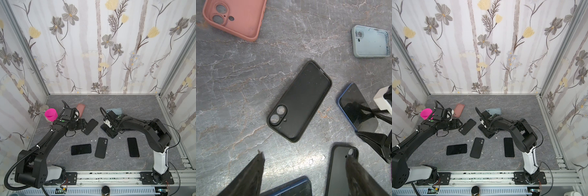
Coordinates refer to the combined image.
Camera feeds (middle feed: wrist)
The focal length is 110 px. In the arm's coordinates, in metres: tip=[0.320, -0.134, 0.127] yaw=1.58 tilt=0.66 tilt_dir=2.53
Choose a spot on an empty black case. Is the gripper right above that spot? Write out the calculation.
Empty black case: pixel (299, 101)
Spot straight below the gripper: (277, 130)
Offset right in the image ≈ 0.043 m
Offset up in the image ≈ 0.049 m
Image right, in the arm's axes = (cos(yaw), sin(yaw)) = (cos(1.58), sin(1.58)) = (-0.009, 1.000)
Image up, in the arm's axes = (-sin(yaw), cos(yaw)) = (-1.000, -0.009)
Move = offset right × image right + offset up × image up = 0.043 × (-0.009, 1.000) + 0.049 × (-1.000, -0.009) = (-0.049, 0.043) m
New position = tip + move = (0.320, -0.134) + (-0.049, 0.043) = (0.271, -0.091) m
Length of the move = √((-0.049)² + 0.043²) = 0.065 m
Lined up (within 0.02 m)? 0.065 ≥ 0.02, so no
